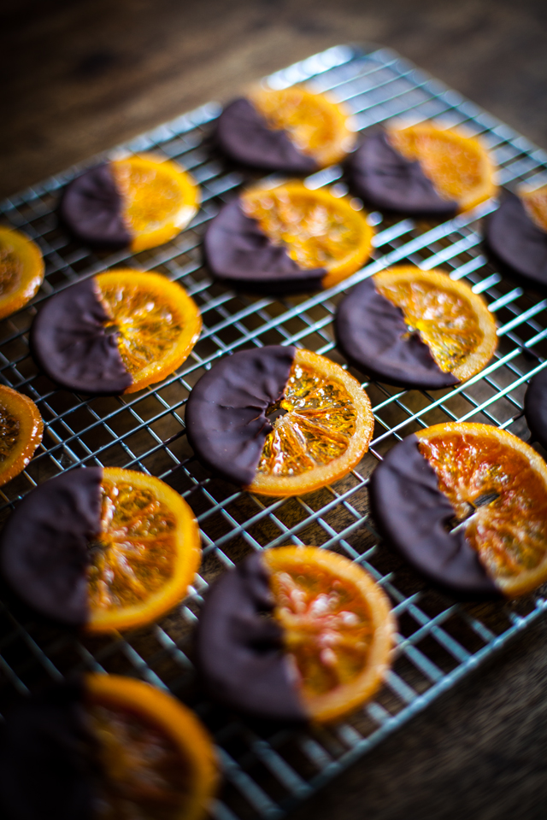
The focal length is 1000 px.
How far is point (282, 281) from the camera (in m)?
0.463
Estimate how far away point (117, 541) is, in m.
0.374
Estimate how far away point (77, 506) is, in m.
0.382
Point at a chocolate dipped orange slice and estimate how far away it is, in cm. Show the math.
Location: (296, 635)
Edge pixels: (197, 644), (393, 629)
Size in the image = √((393 − 197)² + (644 − 629)²) = 197 px
Physical size ≈ 6.9 cm
Depth = focal length × physical size / size in the image = 1000 × 6.9 / 197 = 35.0 cm
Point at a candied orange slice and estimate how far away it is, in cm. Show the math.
Location: (330, 627)
Edge pixels: (306, 547), (355, 707)
Size in the image = √((355 − 306)² + (707 − 547)²) = 167 px
Physical size ≈ 5.9 cm
Depth = focal length × physical size / size in the image = 1000 × 5.9 / 167 = 35.3 cm
